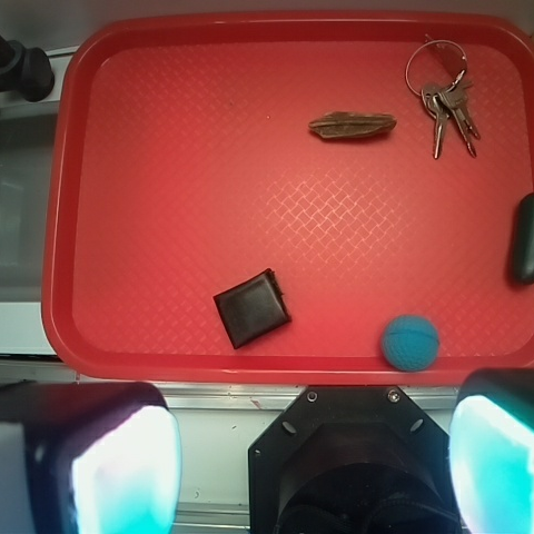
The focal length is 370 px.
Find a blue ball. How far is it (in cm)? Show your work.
Location: (412, 342)
Opposite edges: (381, 340), (439, 347)
Size in the image = √((439 - 381)² + (347 - 340)²) = 58 px
Physical size ≈ 4.1 cm
Distance from the camera = focal length · physical size / size in the image = 370 · 4.1 / 58 = 26.2 cm
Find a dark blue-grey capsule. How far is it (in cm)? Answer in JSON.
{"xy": [530, 237], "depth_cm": 27.4}
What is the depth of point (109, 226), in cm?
30.0
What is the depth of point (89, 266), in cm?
29.8
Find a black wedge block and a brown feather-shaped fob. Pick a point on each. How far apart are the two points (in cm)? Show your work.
Black wedge block: at (251, 307), depth ≈ 27.8 cm
Brown feather-shaped fob: at (352, 126), depth ≈ 29.7 cm
Offset in the image plane ≈ 16.6 cm
Depth offset = 29.7 - 27.8 = 1.9 cm
Straight-line distance = √(offset in the image plane² + depth offset²) = √(16.6² + 1.9²) = 16.7 cm
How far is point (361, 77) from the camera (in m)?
0.308
